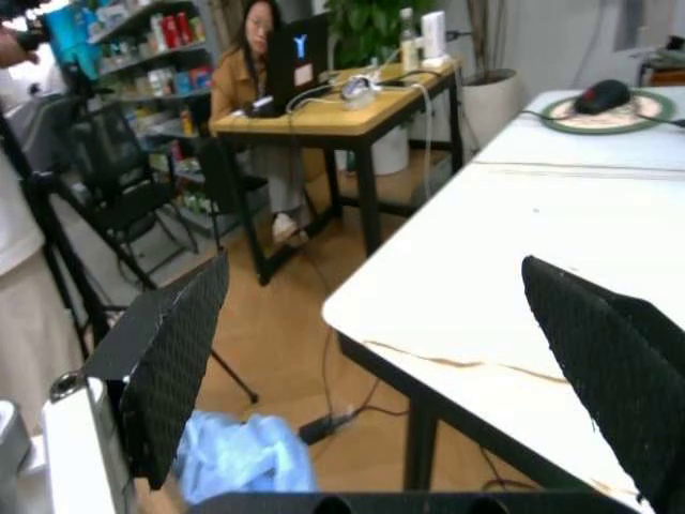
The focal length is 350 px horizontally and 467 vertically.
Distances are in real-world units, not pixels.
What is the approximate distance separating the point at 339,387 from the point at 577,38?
2106mm

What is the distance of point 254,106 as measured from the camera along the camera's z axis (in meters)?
1.67

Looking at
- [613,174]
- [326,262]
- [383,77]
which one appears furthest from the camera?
[326,262]

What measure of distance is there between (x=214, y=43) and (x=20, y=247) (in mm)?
2108

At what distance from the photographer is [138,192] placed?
98.48 inches

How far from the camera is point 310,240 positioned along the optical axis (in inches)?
90.80

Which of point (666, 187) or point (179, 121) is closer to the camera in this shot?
point (666, 187)

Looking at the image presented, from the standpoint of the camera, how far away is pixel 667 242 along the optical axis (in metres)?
0.38

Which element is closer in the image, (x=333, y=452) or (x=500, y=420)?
(x=500, y=420)

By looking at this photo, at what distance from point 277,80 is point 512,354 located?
4.424ft

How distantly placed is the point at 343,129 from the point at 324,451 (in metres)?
0.84

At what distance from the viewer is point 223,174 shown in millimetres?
1931

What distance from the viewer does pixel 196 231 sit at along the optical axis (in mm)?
2835

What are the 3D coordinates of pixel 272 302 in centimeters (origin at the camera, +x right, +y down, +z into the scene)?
(-37.4, 17.8, 189.9)

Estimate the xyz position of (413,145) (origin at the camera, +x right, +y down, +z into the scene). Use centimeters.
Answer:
(64.9, -76.1, 308.6)

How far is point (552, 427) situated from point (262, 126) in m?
1.41

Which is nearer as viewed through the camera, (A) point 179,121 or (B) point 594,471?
(B) point 594,471

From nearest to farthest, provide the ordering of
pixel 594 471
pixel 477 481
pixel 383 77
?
pixel 594 471, pixel 477 481, pixel 383 77

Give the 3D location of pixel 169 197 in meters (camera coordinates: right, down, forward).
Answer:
(-1.178, -0.318, 2.372)

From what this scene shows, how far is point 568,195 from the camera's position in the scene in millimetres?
492

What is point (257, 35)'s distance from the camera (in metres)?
1.76

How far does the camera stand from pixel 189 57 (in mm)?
2632

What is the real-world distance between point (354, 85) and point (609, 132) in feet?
2.96
